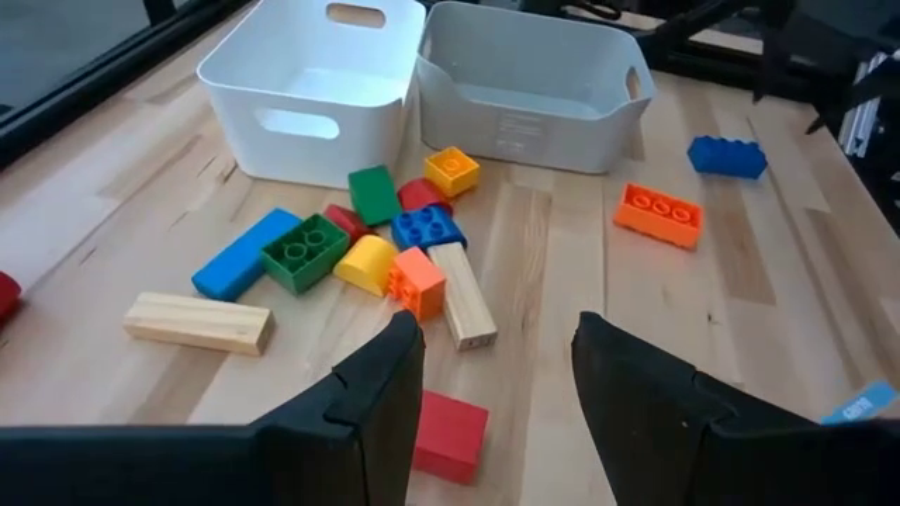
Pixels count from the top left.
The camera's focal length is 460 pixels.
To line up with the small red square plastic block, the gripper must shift left.
